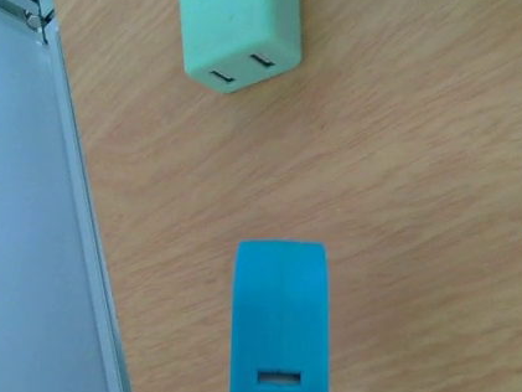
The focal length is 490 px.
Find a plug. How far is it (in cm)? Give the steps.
Pixel: (239, 17)
Edges: (182, 33), (300, 33)
Size in pixels = 300 - 182 = 118 px
Real size ≈ 4.3 cm
Depth = focal length · real size / size in pixels = 490 · 4.3 / 118 = 17.9 cm
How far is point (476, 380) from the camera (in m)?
0.137
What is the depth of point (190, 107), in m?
0.209
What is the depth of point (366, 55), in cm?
16.5
